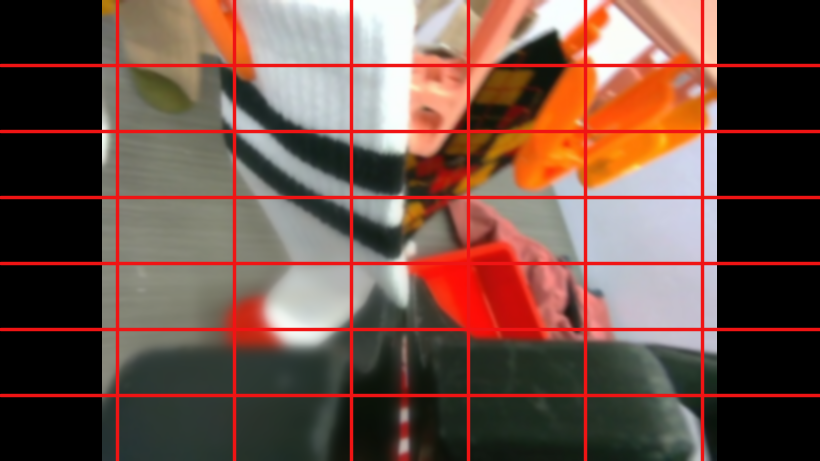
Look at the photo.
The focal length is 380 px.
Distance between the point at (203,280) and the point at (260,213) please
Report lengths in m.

0.103 meters.

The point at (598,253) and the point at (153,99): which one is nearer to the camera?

The point at (153,99).

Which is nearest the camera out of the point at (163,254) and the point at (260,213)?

The point at (163,254).

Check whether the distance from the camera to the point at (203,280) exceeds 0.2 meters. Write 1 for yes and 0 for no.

1

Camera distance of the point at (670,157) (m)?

0.808 meters.

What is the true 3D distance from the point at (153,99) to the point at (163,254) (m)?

0.181 meters.

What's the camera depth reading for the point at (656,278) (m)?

0.807 meters.

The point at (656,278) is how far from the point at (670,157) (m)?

0.264 meters.

